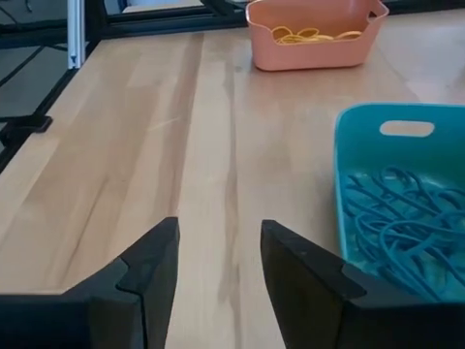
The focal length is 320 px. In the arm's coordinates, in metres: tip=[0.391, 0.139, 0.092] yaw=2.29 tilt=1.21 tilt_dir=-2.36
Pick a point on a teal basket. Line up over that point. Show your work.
Teal basket: pixel (452, 155)
Spot straight below the gripper: (240, 342)
Offset right in the image ≈ 0.159 m
Offset up in the image ≈ 0.099 m
Image right, in the arm's axes = (cos(yaw), sin(yaw)) = (cos(2.29), sin(2.29)) = (-0.659, 0.752)
Image up, in the arm's axes = (-sin(yaw), cos(yaw)) = (-0.752, -0.659)
Move = offset right × image right + offset up × image up = 0.159 × (-0.659, 0.752) + 0.099 × (-0.752, -0.659) = (-0.179, 0.054) m
Goal = tip + move = (0.391, 0.139) + (-0.179, 0.054) = (0.212, 0.193) m
Distance to move = √((-0.179)² + 0.054²) = 0.187 m
Already lined up (within 0.02 m)? 0.187 ≥ 0.02, so no
